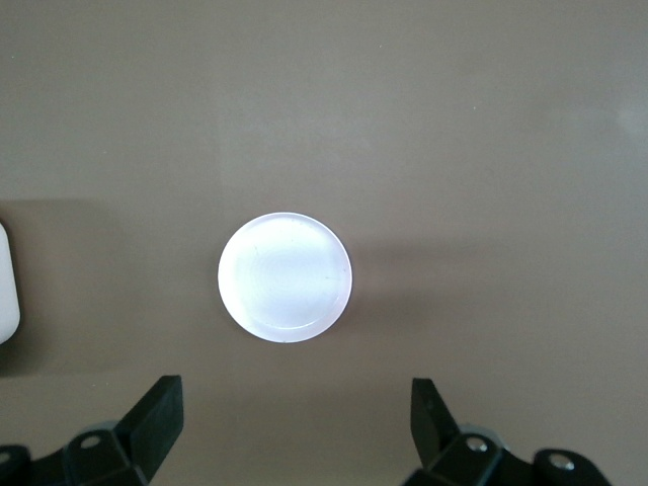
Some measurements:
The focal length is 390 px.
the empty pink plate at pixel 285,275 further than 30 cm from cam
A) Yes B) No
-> A
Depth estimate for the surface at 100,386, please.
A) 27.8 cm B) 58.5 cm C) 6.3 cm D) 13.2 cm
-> B
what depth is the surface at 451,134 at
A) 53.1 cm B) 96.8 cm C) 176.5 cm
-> A
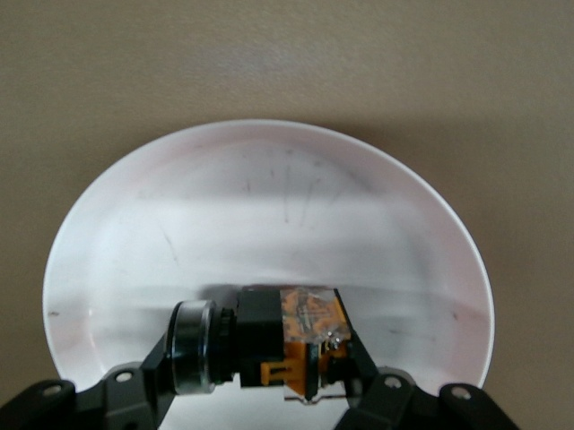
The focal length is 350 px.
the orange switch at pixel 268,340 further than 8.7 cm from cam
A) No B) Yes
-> B
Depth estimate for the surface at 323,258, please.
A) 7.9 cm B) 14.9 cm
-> B
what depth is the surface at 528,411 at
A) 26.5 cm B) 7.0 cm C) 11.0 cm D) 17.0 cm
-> D
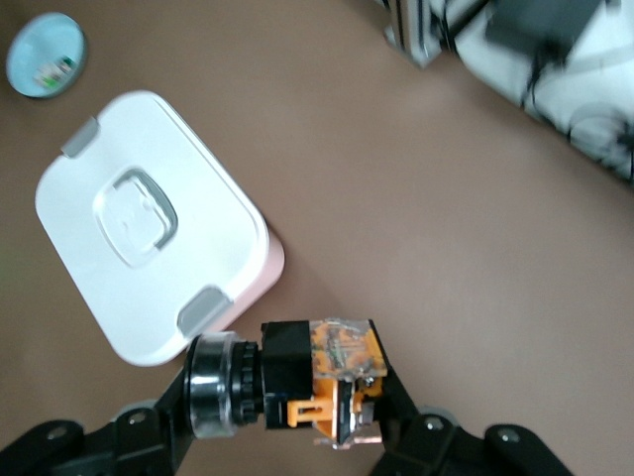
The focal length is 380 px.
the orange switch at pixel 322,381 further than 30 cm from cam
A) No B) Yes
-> A
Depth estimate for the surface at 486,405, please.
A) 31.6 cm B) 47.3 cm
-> B
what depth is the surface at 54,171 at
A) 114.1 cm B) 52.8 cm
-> B
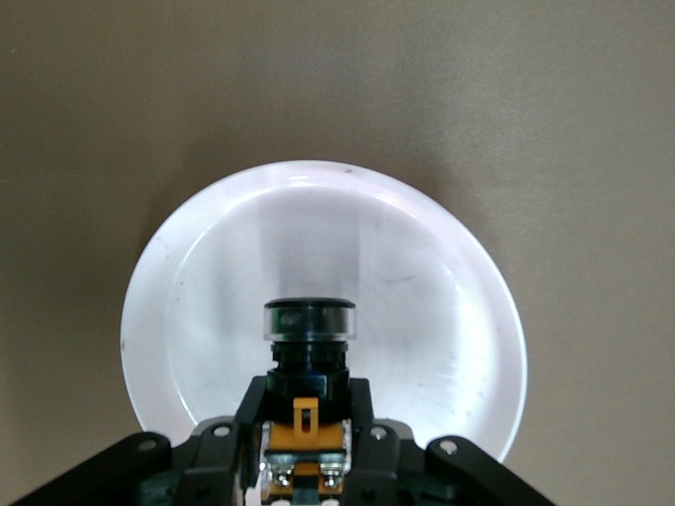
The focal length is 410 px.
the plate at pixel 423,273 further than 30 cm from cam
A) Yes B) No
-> B
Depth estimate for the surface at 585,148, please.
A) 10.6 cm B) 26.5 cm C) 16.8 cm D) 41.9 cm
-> C
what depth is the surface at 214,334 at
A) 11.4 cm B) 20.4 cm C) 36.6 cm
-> B
